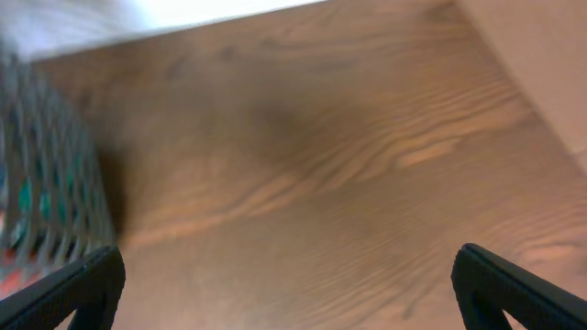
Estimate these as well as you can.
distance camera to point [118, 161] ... 41.5 cm.
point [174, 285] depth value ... 35.9 cm.
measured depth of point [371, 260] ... 38.1 cm.
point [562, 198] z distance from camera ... 42.5 cm.
